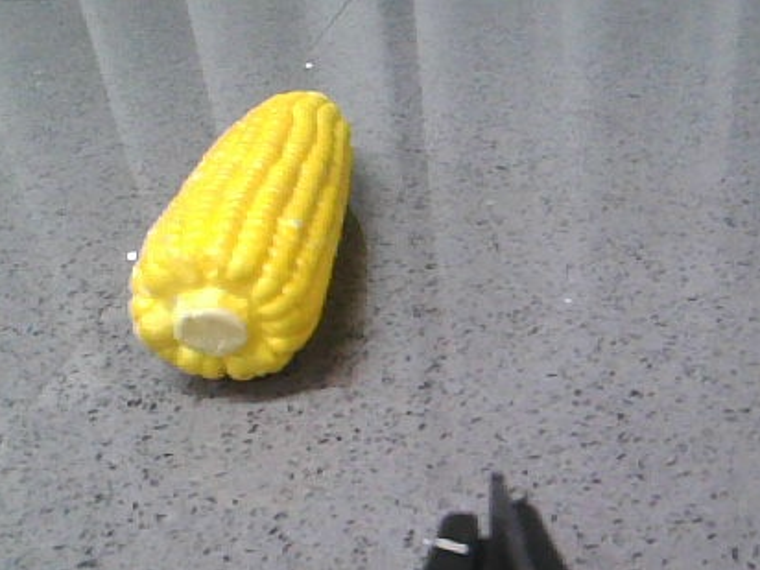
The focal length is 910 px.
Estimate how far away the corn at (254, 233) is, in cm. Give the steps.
Physical size ≈ 4.8 cm
Opposite edges: (171, 200), (332, 264)
Size in pixels = √((332 − 171)² + (264 − 200)²) = 173 px
Depth = focal length × physical size / size in pixels = 910 × 4.8 / 173 = 25.2 cm
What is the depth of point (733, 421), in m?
0.231
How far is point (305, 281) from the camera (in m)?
0.243
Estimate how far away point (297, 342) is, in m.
0.245
